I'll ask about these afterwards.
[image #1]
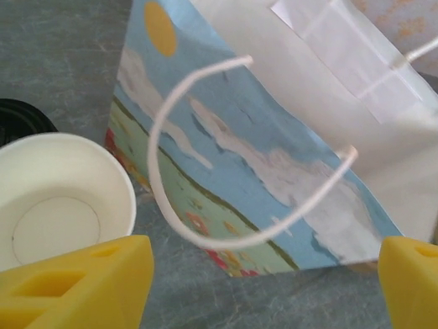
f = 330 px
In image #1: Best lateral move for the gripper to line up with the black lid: left.
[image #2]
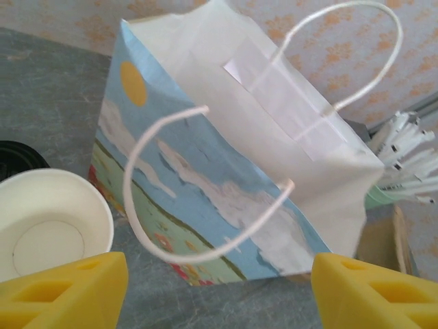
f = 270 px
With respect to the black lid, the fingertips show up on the right side of the frame.
